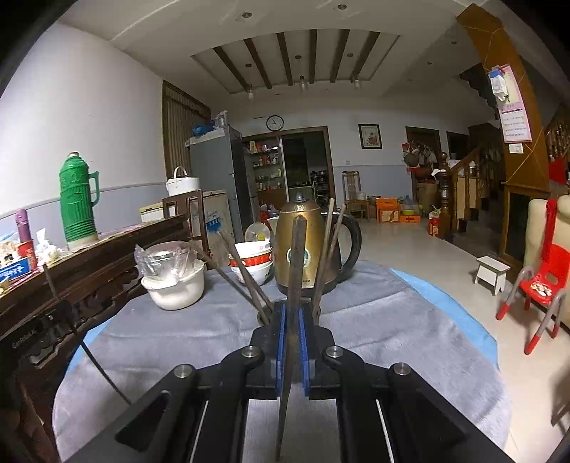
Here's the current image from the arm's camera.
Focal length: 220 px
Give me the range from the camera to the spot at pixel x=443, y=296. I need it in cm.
39.0
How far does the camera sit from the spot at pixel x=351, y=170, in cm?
430.5
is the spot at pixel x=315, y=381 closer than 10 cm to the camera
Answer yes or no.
Yes
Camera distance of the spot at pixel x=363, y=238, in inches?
120.4
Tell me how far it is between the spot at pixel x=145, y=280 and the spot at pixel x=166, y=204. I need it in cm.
133.5
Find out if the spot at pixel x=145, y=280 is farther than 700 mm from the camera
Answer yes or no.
No
